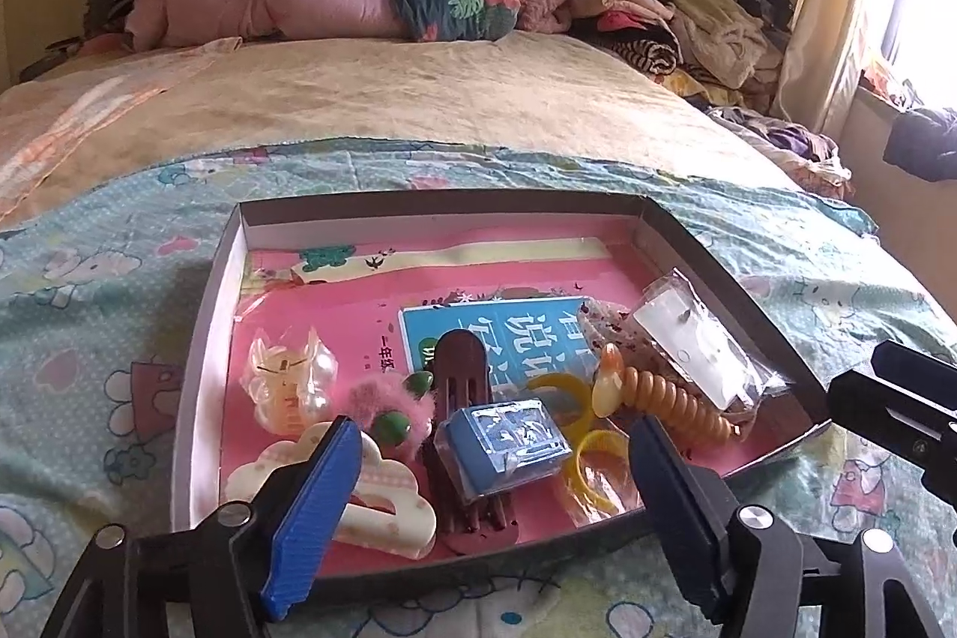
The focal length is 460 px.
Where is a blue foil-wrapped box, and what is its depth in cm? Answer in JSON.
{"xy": [505, 447], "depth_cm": 15.9}
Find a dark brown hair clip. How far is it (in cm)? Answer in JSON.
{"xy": [462, 372], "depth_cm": 20.2}
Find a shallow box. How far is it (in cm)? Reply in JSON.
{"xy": [213, 357], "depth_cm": 18.7}
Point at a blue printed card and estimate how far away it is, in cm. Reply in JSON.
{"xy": [494, 327], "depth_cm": 25.3}
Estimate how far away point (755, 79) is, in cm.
142.1
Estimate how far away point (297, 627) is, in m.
0.118
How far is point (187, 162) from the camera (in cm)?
33.9
